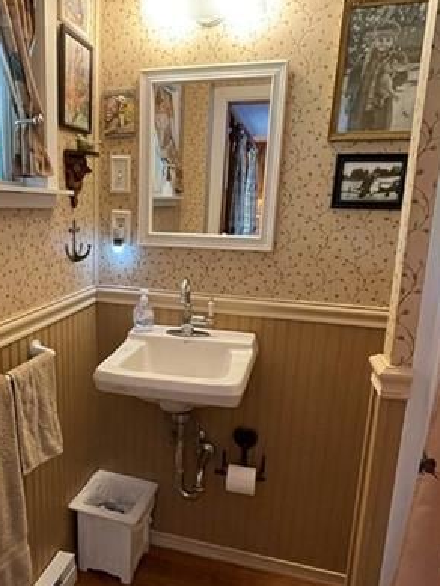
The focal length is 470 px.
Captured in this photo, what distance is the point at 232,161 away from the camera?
1.83 metres

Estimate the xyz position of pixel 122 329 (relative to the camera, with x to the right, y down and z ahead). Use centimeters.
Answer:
(-42, 16, 192)

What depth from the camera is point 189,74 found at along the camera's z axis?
1770 mm

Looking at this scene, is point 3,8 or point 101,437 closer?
point 3,8

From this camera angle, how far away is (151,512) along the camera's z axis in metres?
2.00

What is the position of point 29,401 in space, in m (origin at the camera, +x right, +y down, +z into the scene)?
(-0.57, 0.33, 1.30)

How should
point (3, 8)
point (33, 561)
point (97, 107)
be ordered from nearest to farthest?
point (3, 8) < point (33, 561) < point (97, 107)

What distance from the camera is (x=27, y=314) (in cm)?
140

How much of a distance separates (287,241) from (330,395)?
1.97 feet

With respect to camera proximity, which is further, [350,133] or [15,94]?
[350,133]

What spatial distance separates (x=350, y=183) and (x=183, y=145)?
633 millimetres

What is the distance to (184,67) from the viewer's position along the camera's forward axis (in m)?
1.77

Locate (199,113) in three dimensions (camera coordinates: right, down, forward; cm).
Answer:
(-9, -67, 183)

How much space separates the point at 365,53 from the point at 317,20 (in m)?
0.20

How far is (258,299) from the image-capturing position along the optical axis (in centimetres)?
183

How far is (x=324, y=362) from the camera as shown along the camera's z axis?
5.92 ft

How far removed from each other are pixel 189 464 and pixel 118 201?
3.79ft

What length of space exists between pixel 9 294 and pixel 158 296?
0.67 meters

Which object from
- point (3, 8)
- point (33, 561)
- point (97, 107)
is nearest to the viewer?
point (3, 8)

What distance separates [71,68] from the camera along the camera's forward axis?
1586mm

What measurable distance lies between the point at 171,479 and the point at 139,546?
0.98 feet

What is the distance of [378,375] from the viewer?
106cm

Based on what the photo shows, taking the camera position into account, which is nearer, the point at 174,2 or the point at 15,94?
the point at 15,94
